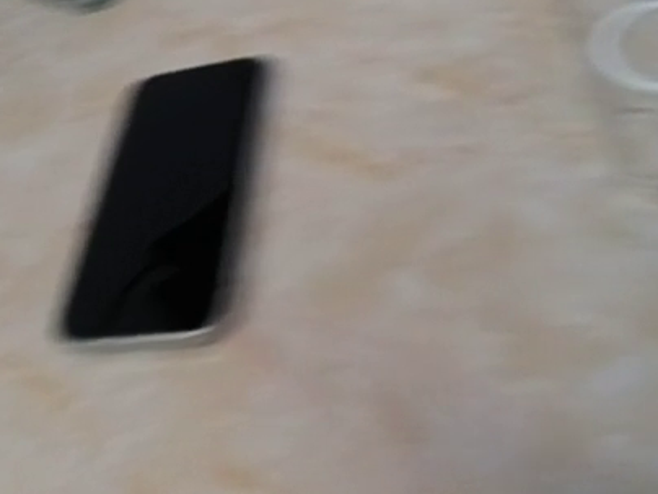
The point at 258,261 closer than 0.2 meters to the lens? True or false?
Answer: False
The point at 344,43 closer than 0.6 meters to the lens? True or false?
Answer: True
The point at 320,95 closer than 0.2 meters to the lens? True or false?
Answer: False
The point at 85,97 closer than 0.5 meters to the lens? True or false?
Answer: True
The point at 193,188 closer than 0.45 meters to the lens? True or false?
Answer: True
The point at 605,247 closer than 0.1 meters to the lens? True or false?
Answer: False
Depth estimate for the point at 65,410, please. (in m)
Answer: 0.294 meters
